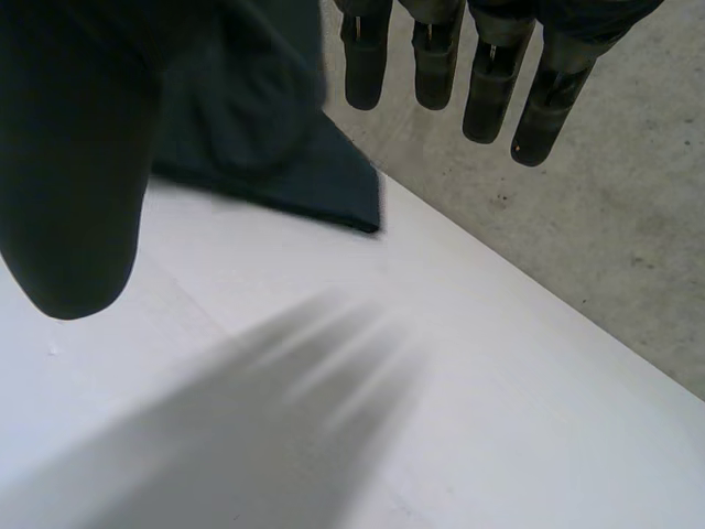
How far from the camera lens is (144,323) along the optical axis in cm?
21.2

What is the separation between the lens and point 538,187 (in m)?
0.650

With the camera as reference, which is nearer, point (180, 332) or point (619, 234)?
point (180, 332)

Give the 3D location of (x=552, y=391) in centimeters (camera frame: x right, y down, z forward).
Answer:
(17.7, 11.4, 37.5)

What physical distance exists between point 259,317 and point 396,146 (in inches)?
21.70

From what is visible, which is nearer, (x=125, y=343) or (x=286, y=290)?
(x=125, y=343)

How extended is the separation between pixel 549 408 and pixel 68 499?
33.0cm

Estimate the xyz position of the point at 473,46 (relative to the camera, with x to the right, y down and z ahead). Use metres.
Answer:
(0.188, -0.323, 0.651)

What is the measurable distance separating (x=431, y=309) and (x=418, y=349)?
0.076 metres

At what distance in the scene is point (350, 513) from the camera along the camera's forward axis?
0.599ft

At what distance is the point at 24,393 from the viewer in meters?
0.158

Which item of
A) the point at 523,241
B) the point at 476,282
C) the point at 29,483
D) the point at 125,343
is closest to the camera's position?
the point at 29,483

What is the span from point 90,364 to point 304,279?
0.158m

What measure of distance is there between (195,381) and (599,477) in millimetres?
285

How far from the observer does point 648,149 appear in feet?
1.901

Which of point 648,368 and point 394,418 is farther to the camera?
point 648,368

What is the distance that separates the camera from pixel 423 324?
354mm

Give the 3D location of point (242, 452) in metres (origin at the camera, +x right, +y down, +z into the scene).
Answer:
(-0.044, 0.080, 0.180)

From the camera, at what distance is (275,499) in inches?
6.71

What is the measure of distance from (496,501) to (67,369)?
0.718 feet

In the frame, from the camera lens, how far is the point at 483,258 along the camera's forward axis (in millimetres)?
619

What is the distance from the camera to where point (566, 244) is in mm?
647

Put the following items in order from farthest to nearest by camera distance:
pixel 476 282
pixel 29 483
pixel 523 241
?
pixel 523 241
pixel 476 282
pixel 29 483
